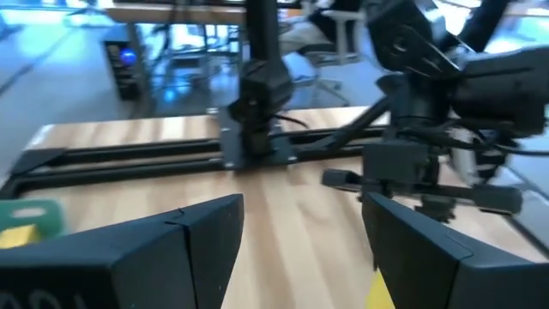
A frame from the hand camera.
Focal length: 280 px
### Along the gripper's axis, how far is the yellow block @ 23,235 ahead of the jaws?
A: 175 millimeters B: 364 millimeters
A

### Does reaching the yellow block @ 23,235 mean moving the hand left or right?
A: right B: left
B

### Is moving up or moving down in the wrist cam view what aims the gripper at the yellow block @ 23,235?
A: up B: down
B

